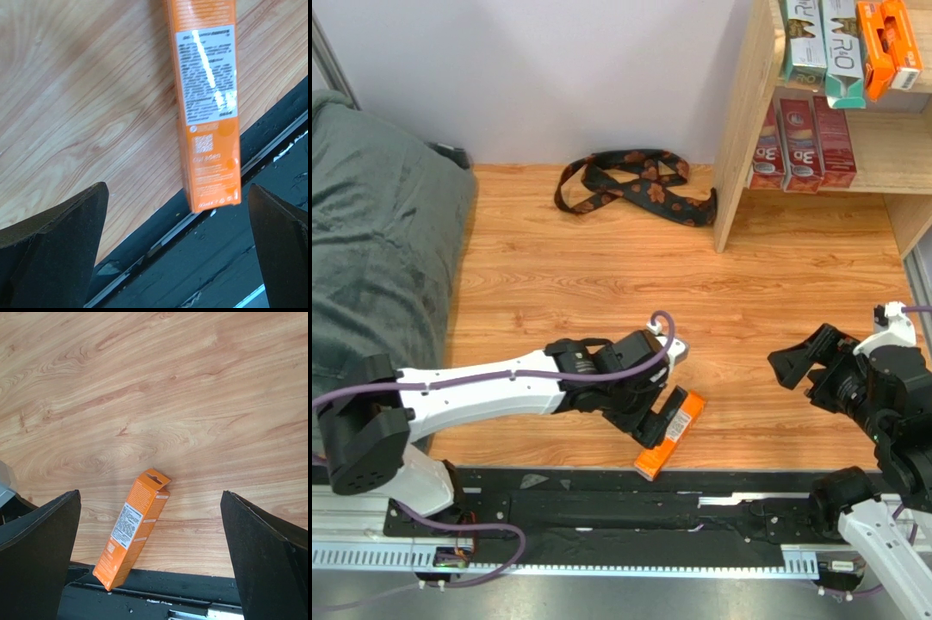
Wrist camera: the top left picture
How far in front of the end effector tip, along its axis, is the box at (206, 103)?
5.3 cm
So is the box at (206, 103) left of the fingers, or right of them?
right
